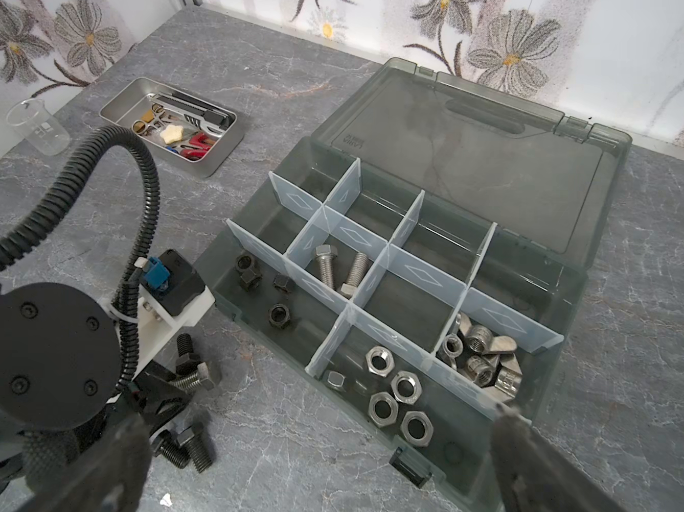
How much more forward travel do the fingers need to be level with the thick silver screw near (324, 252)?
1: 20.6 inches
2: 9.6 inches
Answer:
2
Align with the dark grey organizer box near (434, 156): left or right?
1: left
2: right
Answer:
2
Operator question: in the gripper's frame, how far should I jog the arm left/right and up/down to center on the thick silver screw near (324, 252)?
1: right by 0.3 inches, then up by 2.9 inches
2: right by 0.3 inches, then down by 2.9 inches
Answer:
2
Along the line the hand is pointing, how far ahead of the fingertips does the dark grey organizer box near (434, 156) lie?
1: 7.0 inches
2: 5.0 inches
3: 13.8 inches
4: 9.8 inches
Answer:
3
